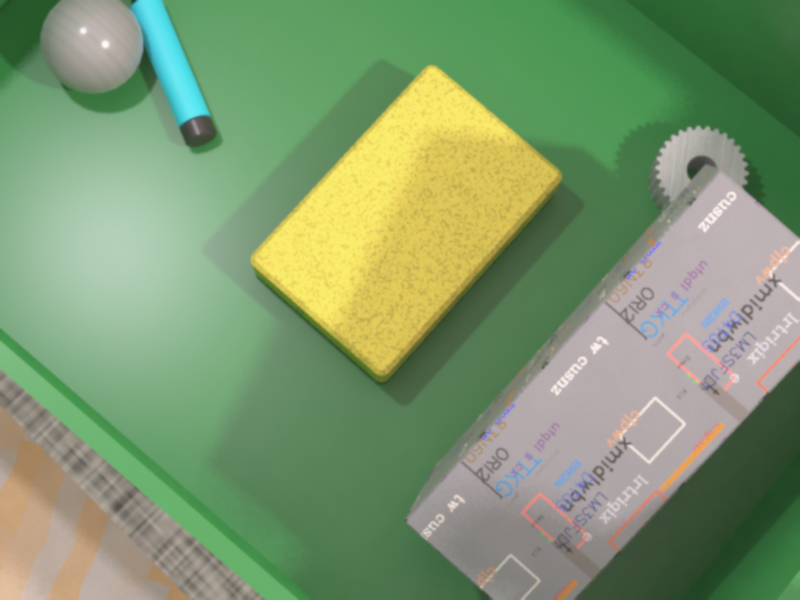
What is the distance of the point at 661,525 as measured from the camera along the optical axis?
2.188 feet

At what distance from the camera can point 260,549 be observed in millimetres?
663

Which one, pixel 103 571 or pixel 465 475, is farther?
pixel 103 571

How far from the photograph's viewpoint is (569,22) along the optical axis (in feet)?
2.326

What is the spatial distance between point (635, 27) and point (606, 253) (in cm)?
10.4

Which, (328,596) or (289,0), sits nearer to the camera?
(328,596)

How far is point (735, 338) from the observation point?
1.795ft

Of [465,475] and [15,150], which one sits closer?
[465,475]

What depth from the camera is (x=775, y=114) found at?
69.8 centimetres

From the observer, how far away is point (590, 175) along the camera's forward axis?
0.696 meters

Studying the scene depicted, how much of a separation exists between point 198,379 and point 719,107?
0.837 feet

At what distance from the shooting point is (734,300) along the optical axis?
546 mm

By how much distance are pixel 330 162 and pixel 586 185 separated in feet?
0.365

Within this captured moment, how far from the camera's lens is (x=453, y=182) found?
664 millimetres

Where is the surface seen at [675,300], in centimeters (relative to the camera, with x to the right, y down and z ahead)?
(9.4, 0.0, 54.9)

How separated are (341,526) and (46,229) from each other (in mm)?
179

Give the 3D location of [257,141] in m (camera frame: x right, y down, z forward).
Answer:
(-0.062, -0.069, 0.696)
